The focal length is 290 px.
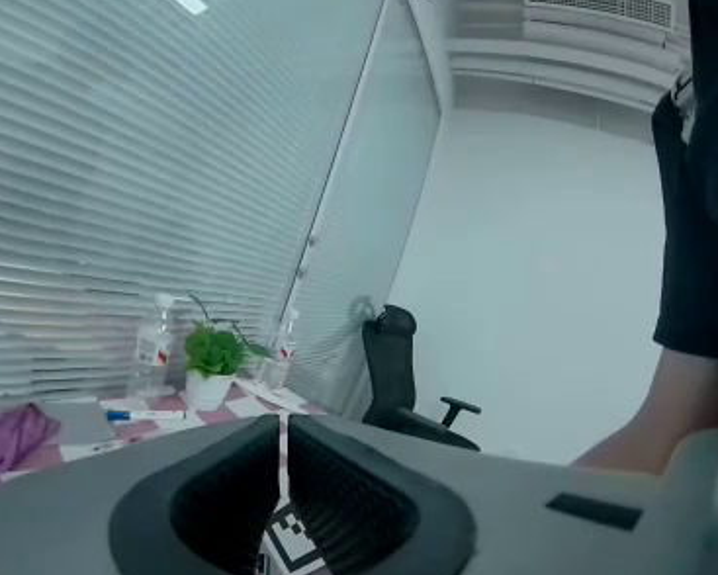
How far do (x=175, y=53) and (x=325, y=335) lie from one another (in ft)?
3.840

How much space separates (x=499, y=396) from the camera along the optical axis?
6.505 feet

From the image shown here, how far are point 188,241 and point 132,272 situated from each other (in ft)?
0.445

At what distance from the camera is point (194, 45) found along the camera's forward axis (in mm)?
382

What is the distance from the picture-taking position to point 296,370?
1180mm

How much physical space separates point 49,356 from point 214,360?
312 mm

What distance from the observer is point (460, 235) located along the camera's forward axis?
204.6 cm

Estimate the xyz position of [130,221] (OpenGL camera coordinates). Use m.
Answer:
(-0.385, 0.112, -0.397)

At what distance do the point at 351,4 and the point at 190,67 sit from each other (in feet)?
2.259

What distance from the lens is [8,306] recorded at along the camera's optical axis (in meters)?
0.239

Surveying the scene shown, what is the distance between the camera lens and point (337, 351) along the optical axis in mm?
1559

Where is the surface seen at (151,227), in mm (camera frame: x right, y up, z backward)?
(-369, 108, -438)

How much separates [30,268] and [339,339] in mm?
1354

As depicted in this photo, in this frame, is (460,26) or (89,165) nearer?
(89,165)

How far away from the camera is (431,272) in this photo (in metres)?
2.100

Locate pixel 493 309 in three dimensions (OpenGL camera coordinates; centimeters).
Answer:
(90.9, -15.3, -199.8)

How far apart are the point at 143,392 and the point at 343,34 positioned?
110.2 cm

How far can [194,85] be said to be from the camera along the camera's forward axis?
1.359 ft

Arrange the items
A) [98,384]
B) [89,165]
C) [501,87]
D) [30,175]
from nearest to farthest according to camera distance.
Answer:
[30,175]
[89,165]
[98,384]
[501,87]

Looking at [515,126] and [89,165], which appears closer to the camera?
[89,165]

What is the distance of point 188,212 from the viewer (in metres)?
0.504

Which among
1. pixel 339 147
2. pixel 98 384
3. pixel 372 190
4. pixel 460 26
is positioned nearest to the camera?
pixel 98 384
